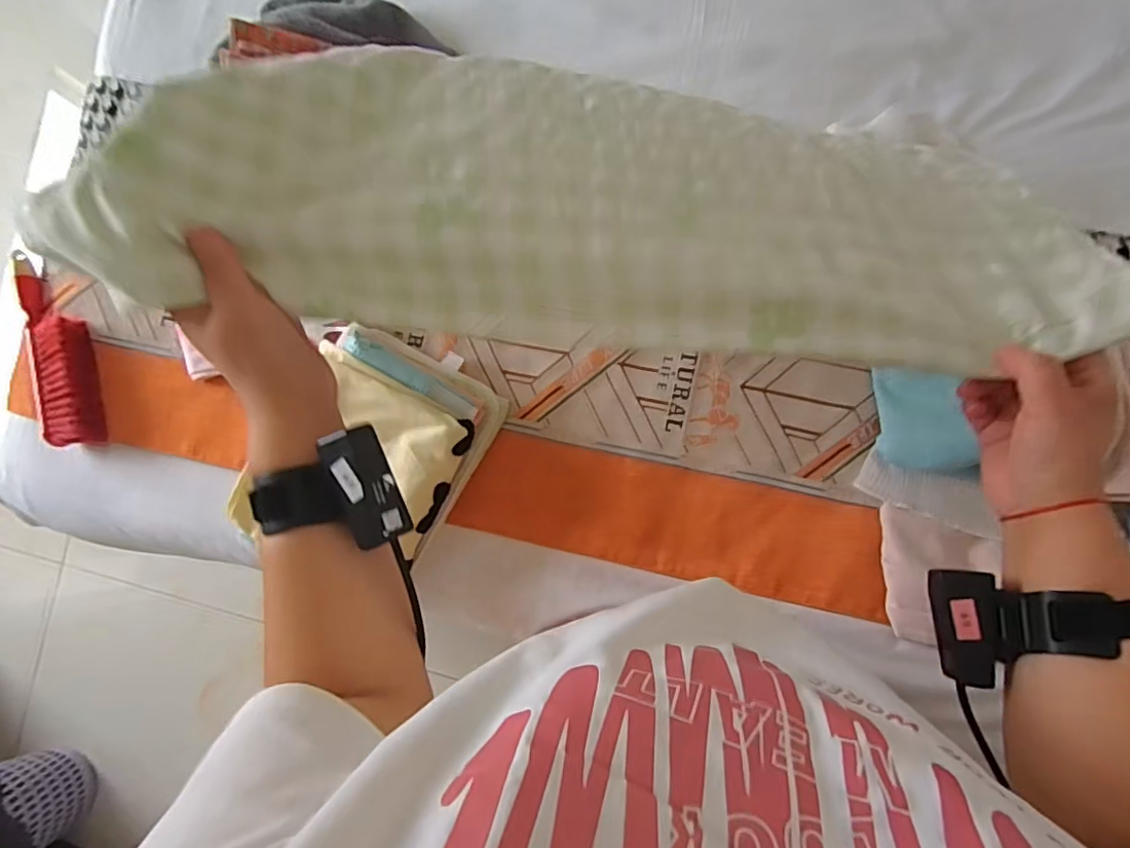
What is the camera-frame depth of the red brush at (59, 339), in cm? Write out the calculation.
Opposite edges: (25, 256), (56, 447)
Real size across the line of sight ≈ 27.3 cm
Apparent size = √((56 − 25)² + (447 − 256)²) = 193 px
Focal length ≈ 590 px
Depth = focal length × real size / apparent size = 590 × 27.3 / 193 = 83.5 cm
